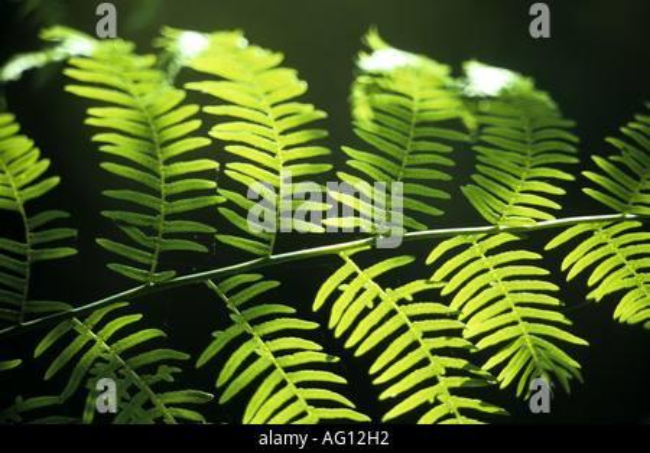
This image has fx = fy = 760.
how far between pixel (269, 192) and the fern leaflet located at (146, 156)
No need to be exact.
The distance is about 4 cm.
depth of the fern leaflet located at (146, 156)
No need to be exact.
It's roughly 24 cm from the lens.
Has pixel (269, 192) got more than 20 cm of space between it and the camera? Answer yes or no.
Yes
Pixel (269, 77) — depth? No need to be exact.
23 cm or so.
